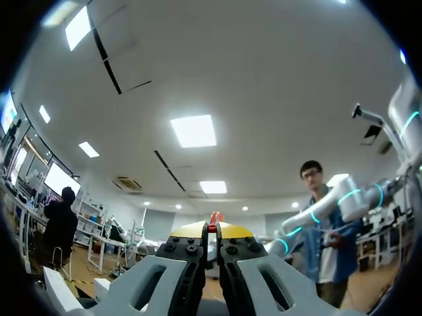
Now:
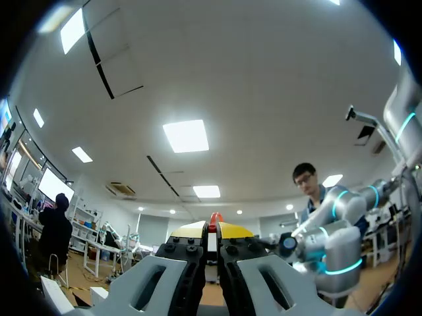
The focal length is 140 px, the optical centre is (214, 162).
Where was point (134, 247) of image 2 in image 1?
[138, 242]
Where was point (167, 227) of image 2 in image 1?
[173, 222]
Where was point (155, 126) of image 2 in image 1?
[162, 121]
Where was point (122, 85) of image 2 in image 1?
[131, 80]
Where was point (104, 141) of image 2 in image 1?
[111, 135]
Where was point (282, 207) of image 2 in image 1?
[288, 204]
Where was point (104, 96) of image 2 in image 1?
[111, 91]
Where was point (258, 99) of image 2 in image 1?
[265, 95]
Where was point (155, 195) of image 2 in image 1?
[161, 190]
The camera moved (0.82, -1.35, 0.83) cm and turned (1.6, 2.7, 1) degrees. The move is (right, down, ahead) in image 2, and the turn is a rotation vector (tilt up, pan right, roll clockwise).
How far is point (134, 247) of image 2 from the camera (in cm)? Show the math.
Same point in image 1: (138, 242)
Lens distortion: too large to triangulate
Depth: about 235.5 cm
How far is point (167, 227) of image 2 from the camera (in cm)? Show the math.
Same point in image 1: (173, 222)
Lens distortion: too large to triangulate
Depth: about 504.3 cm
